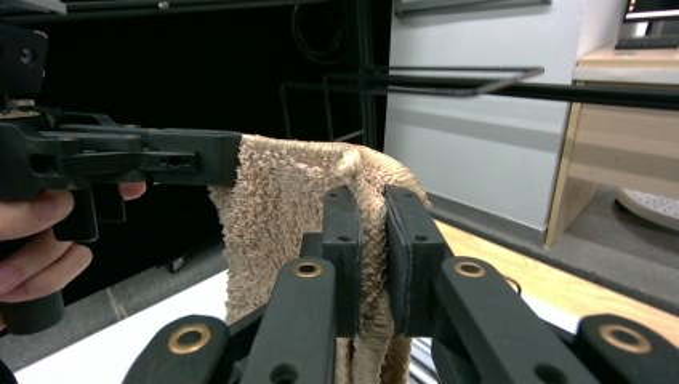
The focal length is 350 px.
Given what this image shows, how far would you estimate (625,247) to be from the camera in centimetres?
139.2

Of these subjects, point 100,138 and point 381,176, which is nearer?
point 381,176

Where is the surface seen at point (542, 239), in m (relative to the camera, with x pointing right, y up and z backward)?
(0.840, -0.197, -1.431)

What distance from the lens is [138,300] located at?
1.40 m

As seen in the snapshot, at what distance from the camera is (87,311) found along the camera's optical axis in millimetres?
1357

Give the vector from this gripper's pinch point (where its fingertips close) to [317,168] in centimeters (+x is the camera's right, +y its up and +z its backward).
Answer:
(-1.7, 1.5, -1.6)

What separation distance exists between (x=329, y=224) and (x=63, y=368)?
0.45m

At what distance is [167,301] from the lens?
453 mm

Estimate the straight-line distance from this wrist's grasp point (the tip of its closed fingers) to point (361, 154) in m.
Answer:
0.02

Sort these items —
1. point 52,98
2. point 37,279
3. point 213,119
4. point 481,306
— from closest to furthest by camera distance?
1. point 481,306
2. point 37,279
3. point 52,98
4. point 213,119

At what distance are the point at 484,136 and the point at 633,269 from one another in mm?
731

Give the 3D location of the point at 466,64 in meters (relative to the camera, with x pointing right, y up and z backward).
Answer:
(0.510, 0.507, -1.383)

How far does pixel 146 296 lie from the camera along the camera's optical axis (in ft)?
4.64

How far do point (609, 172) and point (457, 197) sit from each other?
601 millimetres

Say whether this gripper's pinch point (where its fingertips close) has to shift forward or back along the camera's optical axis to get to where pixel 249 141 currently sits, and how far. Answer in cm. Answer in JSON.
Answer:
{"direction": "forward", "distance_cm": 4.5}

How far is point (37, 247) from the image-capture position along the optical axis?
16.0 centimetres

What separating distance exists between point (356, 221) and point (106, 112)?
1.25 metres

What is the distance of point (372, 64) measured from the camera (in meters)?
1.44

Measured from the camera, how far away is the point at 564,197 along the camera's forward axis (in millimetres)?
1362

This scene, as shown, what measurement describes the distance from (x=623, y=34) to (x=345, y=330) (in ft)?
5.89

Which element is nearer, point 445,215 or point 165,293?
point 165,293

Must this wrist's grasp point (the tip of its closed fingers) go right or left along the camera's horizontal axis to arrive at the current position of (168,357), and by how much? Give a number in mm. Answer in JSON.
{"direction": "left", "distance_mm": 33}

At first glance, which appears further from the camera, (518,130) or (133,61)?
(518,130)

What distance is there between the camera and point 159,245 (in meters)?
1.41

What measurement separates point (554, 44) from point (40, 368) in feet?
4.81

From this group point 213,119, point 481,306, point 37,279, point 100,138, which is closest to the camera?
point 481,306

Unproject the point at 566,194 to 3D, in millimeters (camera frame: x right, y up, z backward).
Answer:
(896, -11, -1363)
